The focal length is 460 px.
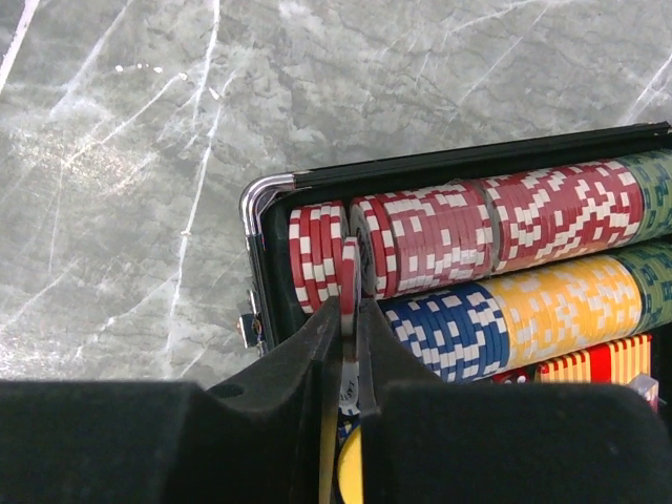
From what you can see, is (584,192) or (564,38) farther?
(564,38)

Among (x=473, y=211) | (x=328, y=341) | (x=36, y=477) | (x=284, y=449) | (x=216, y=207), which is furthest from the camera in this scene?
(x=216, y=207)

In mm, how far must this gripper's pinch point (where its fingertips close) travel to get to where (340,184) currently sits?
45

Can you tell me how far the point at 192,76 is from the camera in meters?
0.18

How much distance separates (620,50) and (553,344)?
6.13 inches

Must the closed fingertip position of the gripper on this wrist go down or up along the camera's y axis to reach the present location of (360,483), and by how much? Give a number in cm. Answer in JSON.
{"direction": "down", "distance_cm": 7.2}

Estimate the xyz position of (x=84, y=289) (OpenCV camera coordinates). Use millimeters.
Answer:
(-96, 14, 181)

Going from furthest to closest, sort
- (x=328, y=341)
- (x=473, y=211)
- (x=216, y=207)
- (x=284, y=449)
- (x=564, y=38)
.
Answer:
(x=564, y=38)
(x=216, y=207)
(x=473, y=211)
(x=328, y=341)
(x=284, y=449)

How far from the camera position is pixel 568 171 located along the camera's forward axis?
0.18m

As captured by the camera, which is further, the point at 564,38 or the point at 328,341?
the point at 564,38

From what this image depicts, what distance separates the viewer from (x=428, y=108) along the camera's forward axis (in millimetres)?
201

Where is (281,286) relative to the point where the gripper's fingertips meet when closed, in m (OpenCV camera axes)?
(-0.023, -0.006, 0.008)

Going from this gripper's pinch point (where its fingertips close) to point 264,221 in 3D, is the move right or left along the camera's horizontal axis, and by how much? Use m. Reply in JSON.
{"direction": "left", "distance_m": 0.029}

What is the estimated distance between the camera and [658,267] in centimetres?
19.3

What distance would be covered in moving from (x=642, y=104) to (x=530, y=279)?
0.418 feet

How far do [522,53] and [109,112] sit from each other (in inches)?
7.07

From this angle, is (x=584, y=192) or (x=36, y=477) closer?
(x=36, y=477)

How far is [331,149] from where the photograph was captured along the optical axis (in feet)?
0.64

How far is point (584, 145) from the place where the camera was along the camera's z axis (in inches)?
7.27

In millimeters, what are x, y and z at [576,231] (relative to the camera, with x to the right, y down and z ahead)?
(95, -8, 174)

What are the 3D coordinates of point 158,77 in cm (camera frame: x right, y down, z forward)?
(-6.7, -6.6, 17.5)

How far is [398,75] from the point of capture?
0.20m

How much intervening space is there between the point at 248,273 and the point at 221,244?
0.02m

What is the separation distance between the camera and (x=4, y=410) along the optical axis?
0.111 feet

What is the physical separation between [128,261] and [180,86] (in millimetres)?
70

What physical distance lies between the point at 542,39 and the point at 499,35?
0.077ft

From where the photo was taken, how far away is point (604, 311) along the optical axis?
0.601ft
